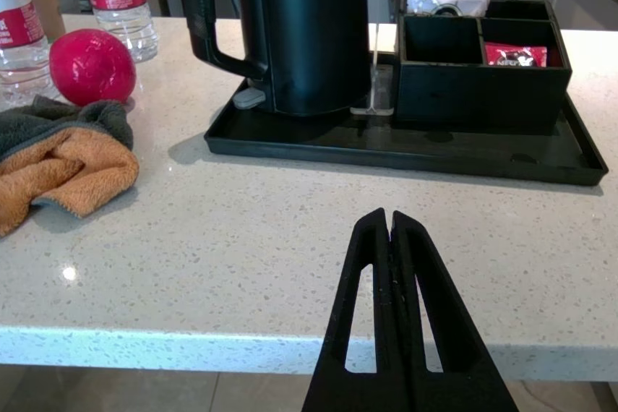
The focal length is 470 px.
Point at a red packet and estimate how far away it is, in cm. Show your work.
Position in the image: (529, 58)
Edges: (486, 53), (545, 58)
Size in the image = √((545 - 486)² + (58 - 53)²) = 59 px
Physical size ≈ 6.2 cm
Depth = focal length × physical size / size in the image = 470 × 6.2 / 59 = 49.4 cm
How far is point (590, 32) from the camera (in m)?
0.69
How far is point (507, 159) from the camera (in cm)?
43.9
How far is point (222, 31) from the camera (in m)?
0.67
